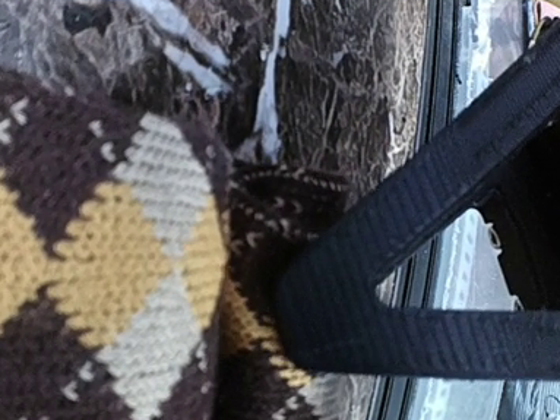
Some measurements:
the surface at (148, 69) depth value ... 2.9 inches
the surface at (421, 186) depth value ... 2.8 inches
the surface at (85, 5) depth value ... 2.5 inches
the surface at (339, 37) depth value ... 5.1 inches
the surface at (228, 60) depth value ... 3.6 inches
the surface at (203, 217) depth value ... 2.3 inches
